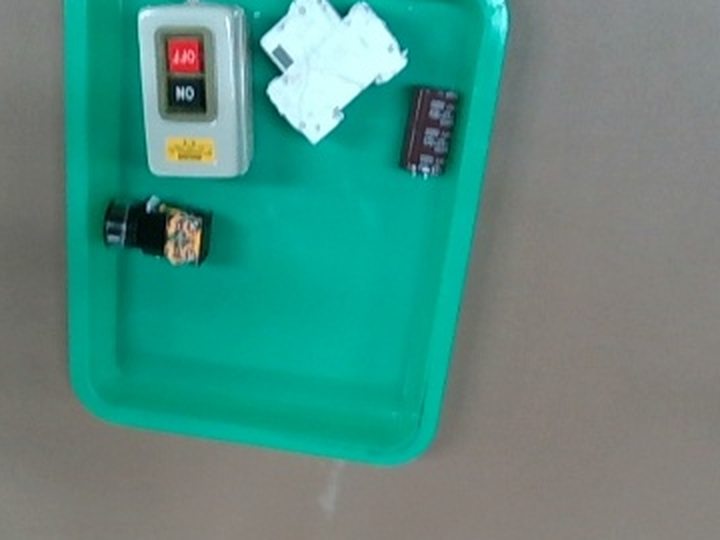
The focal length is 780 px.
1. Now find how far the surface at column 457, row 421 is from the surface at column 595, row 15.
That's roughly 28.1 centimetres.
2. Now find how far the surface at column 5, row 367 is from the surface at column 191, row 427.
That's roughly 15.5 centimetres.
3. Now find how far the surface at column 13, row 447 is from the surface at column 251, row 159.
That's roughly 30.8 centimetres.
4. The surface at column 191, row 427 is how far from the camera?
Looks like 55.3 centimetres.
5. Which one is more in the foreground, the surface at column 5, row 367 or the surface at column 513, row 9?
The surface at column 513, row 9 is closer to the camera.
